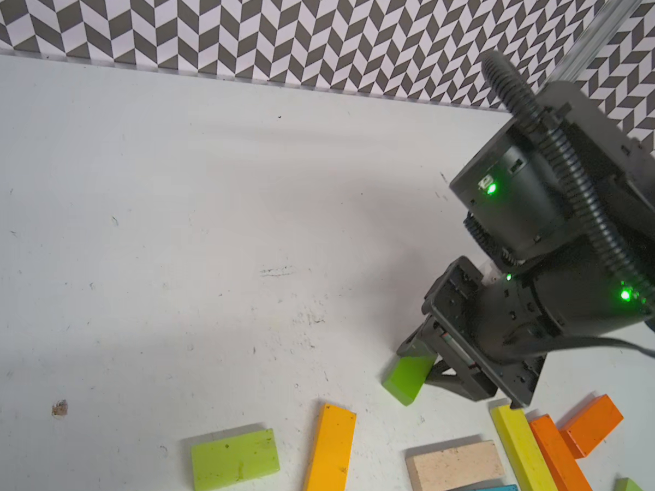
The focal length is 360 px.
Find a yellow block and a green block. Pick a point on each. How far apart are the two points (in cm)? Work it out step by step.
Yellow block: at (332, 451), depth ≈ 28.5 cm
Green block: at (237, 459), depth ≈ 26.0 cm
Gap in the image plane ≈ 6.9 cm
Depth gap = 28.5 - 26.0 = 2.5 cm
Straight-line distance = √(gap in the image plane² + depth gap²) = √(6.9² + 2.5²) = 7.3 cm
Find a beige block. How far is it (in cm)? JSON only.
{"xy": [445, 470], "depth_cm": 30.7}
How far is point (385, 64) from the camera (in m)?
0.562
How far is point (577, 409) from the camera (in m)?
0.397
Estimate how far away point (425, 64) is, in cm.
58.3
